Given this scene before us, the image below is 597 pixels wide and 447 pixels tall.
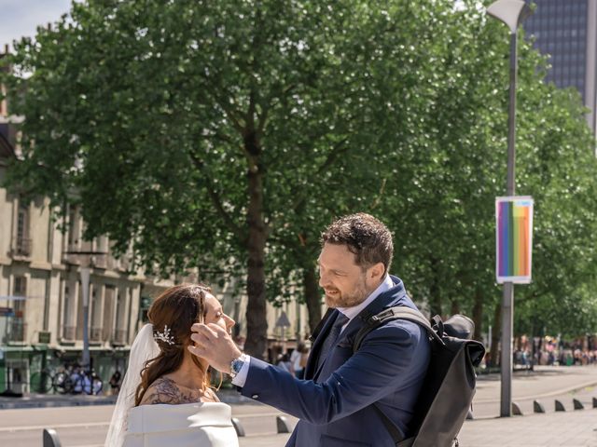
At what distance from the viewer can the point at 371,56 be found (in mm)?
37438

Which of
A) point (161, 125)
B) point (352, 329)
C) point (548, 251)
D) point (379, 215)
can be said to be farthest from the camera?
point (548, 251)

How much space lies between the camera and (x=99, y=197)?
129 feet

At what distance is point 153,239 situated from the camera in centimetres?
4194

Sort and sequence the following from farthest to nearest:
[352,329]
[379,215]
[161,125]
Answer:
[379,215] > [161,125] > [352,329]

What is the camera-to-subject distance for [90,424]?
2430 centimetres

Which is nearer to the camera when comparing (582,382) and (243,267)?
(243,267)

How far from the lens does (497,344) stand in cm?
7756

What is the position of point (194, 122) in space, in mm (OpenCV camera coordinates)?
(-2912, -2834, 36156)

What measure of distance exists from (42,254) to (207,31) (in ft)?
67.5

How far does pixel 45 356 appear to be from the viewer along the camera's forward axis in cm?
4003

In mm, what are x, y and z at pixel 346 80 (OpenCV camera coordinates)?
(1401, -4176, 37656)

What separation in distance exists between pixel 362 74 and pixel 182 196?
6.41 meters

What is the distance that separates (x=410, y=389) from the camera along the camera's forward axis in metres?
4.27

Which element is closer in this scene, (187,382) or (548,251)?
(187,382)

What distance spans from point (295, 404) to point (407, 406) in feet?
1.74

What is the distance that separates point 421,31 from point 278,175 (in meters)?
6.30

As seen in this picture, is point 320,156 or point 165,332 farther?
point 320,156

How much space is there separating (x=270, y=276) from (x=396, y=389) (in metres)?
46.8

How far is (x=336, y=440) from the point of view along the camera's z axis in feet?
13.8

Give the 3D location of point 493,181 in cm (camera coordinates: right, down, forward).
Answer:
(638, -138, 4212)

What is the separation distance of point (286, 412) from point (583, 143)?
6824 cm

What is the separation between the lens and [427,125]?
3950 centimetres
